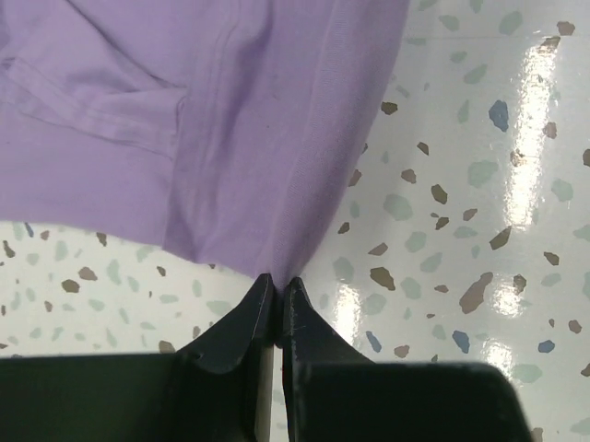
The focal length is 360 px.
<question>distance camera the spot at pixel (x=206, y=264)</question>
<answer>286 millimeters</answer>
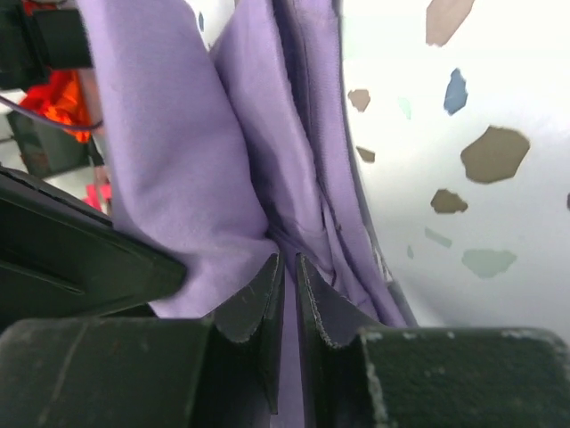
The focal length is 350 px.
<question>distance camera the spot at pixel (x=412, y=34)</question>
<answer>102 millimeters</answer>
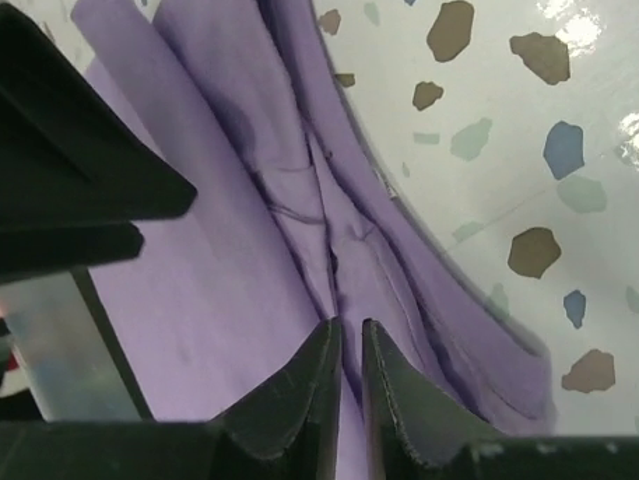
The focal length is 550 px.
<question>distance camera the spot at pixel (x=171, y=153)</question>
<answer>242 millimeters</answer>
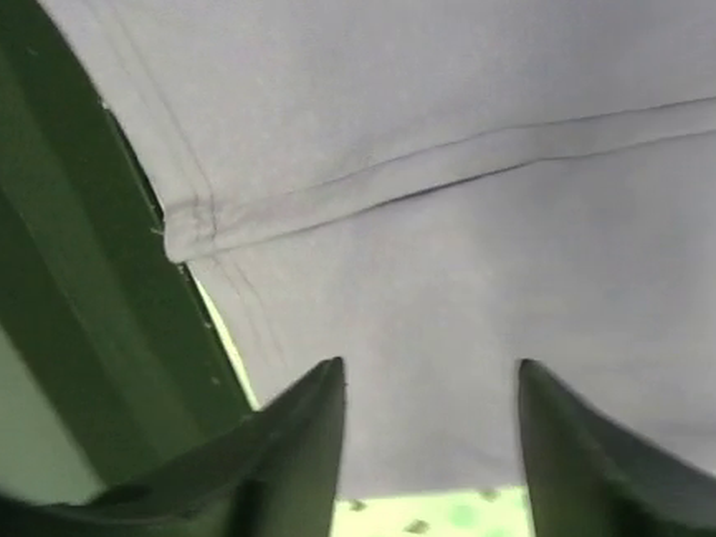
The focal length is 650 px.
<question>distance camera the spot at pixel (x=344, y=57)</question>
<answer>195 millimeters</answer>
